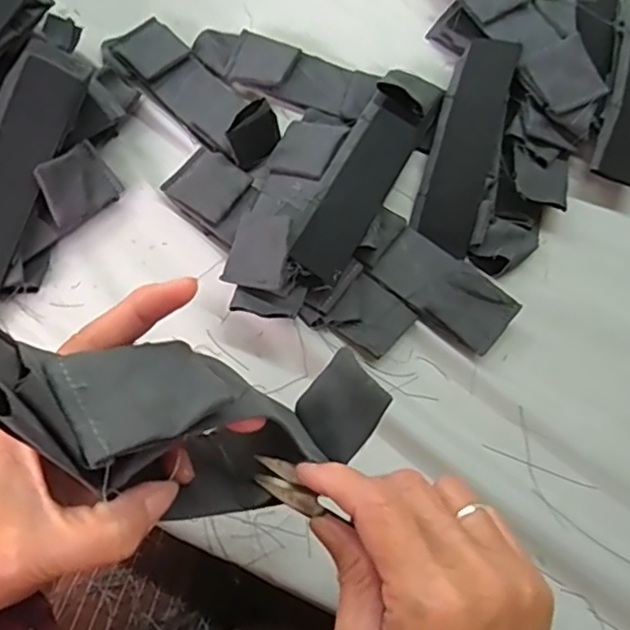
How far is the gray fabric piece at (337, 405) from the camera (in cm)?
30.3
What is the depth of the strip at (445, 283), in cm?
43.4
